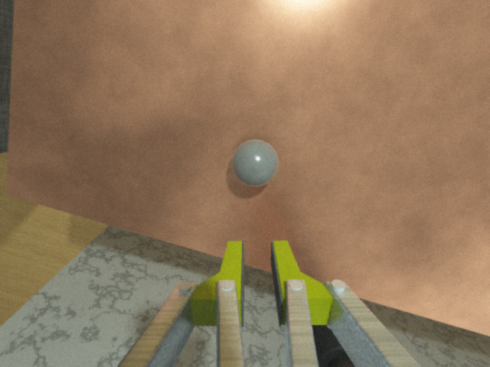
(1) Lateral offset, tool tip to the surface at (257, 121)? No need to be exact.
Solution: 12 millimetres right
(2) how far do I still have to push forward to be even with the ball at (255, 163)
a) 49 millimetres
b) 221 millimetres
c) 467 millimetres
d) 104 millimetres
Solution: b
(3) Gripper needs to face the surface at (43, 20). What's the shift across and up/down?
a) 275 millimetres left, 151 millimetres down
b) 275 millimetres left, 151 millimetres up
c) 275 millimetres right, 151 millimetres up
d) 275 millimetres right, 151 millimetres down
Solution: b
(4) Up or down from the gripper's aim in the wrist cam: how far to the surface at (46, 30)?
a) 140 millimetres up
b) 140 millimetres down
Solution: a
